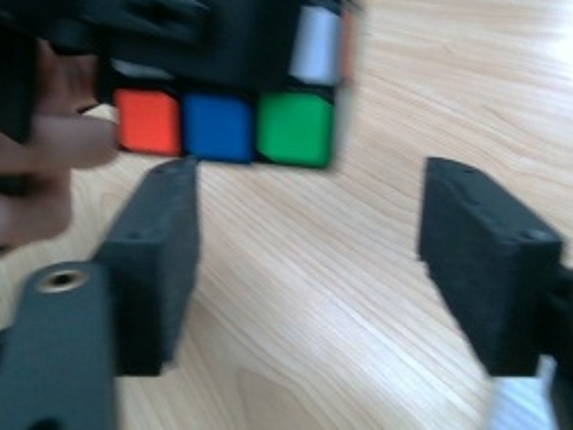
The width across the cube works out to 0.013 meters.
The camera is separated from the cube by 0.085 meters.
